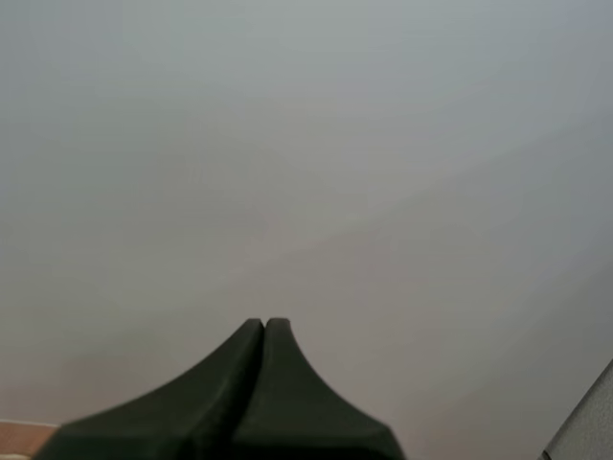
The distance between the lens and the surface at <447, 215> is 35.5 centimeters.
Seen from the camera, the surface at <406, 180> lies at a depth of 34.1 centimeters.
Between the surface at <523, 315> and the surface at <542, 132>, the one closer to the camera is the surface at <542, 132>.
The camera is separated from the surface at <172, 421> by 5.3 centimeters.
